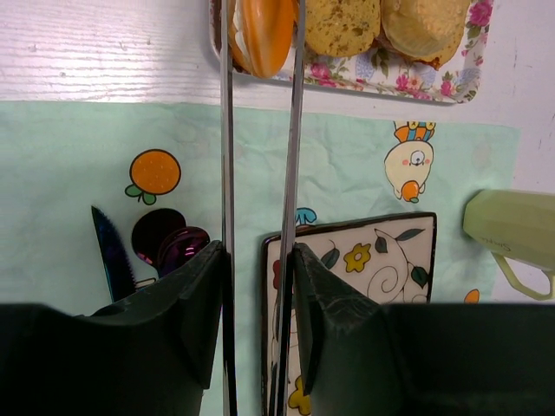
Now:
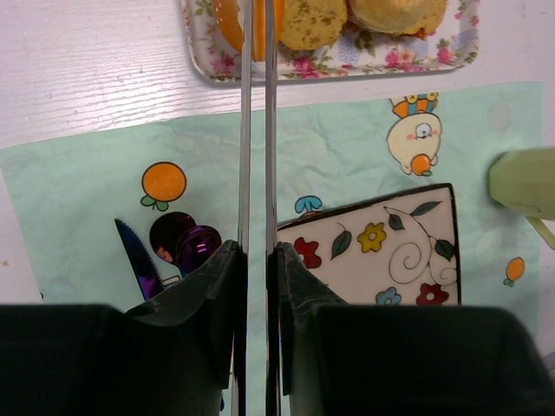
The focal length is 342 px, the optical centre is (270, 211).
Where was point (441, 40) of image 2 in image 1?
[447, 73]
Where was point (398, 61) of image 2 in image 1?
[407, 85]
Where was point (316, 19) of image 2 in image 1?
[347, 26]
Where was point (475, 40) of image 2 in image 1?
[476, 79]
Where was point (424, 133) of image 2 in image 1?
[418, 161]
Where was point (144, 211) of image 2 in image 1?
[127, 201]
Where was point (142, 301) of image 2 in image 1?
[109, 303]
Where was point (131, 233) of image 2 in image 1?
[108, 225]
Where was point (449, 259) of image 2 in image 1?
[422, 286]
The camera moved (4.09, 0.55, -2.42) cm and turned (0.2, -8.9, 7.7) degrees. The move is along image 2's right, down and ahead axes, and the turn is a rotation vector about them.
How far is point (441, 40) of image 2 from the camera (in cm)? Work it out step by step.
Same point in image 1: (447, 73)
Lens distortion: small
Without the rotation = (447, 73) rotated by (-0.2, 8.9, -7.7) degrees = (497, 33)
Shift in x = 497 - 441 = 56 px
Pixels from centre = 497 - 270 = 227 px
Depth = (focal length * move right - pixels from centre * move ahead) / shift = (342 * 4.09 - 227 * (-2.42)) / 56 = (1398.78 - (-549.34)) / 56 = 1948.12 / 56 = 34.8 cm
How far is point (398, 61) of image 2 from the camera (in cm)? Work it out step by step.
Same point in image 1: (407, 85)
Lens distortion: small
Without the rotation = (407, 85) rotated by (-0.2, 8.9, -7.7) degrees = (453, 55)
Shift in x = 453 - 398 = 55 px
Pixels from centre = 453 - 270 = 183 px
Depth = (focal length * move right - pixels from centre * move ahead) / shift = (342 * 4.09 - 183 * (-2.42)) / 55 = (1398.78 - (-442.86)) / 55 = 1841.64 / 55 = 33.5 cm
